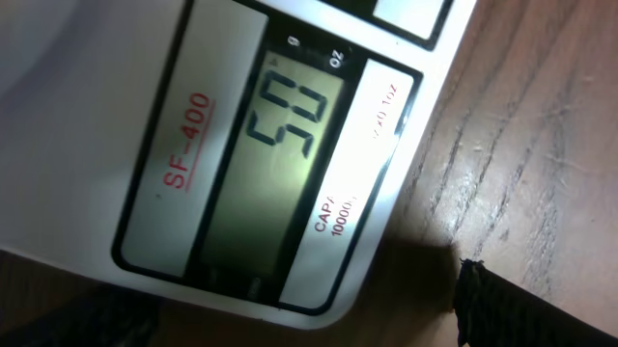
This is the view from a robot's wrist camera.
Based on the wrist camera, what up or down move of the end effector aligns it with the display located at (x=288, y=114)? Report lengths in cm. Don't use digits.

five centimetres up

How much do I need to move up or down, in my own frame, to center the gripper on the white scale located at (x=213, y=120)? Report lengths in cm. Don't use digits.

five centimetres up

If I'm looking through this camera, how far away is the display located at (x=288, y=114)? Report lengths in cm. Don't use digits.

eight centimetres

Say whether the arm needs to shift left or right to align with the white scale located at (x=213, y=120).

left

